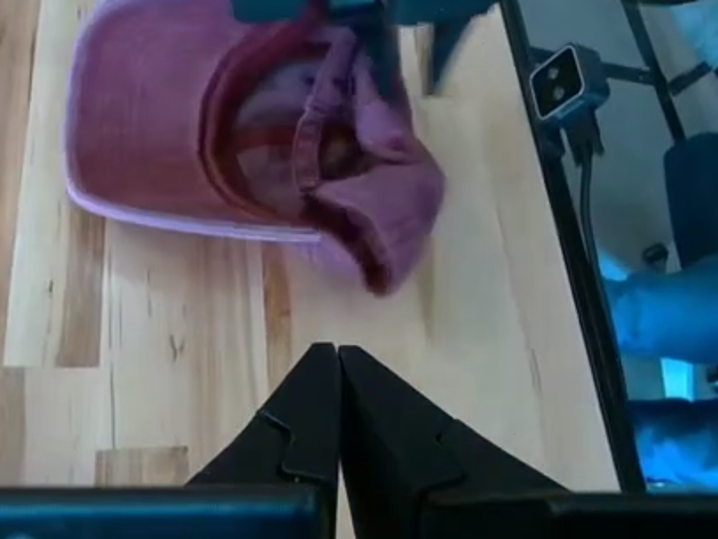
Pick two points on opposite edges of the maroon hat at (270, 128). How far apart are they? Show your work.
True span ≈ 22.6 cm
Endpoints: (73, 73), (442, 177)
Apparent span = sqrt((442 - 73)^2 + (177 - 73)^2) = 383 px
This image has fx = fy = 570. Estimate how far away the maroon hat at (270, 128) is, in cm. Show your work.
Depth = focal length * true span / apparent span = 570 * 22.6 / 383 = 33.6 cm
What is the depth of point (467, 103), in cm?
44.3
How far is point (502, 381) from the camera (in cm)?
36.9
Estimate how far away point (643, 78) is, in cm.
213.4
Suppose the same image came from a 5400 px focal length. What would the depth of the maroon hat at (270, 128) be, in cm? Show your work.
Depth = focal length * true span / apparent span = 5400 * 22.6 / 383 = 318.6 cm
